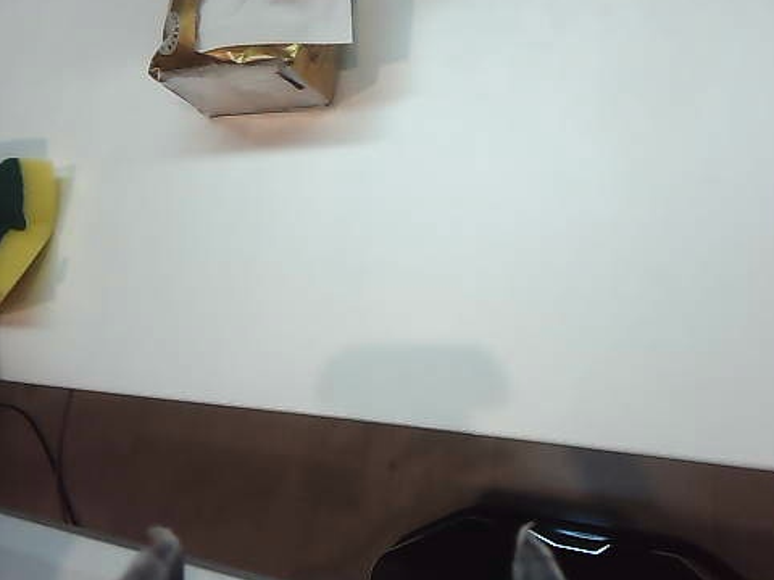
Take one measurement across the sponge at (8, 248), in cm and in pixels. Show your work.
Actual size ≈ 10.2 cm
Edge pixels: (3, 302), (18, 159)
Size in the image = √((18 - 3)² + (302 - 159)²) = 144 px
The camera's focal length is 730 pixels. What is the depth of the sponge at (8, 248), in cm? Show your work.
Distance = focal length × actual size / size in the image = 730 × 10.2 / 144 = 51.7 cm
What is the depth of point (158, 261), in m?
0.464
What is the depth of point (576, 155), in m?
0.350
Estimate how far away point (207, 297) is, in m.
0.438
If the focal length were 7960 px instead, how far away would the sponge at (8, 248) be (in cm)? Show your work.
Distance = focal length × actual size / size in the image = 7960 × 10.2 / 144 = 563.8 cm
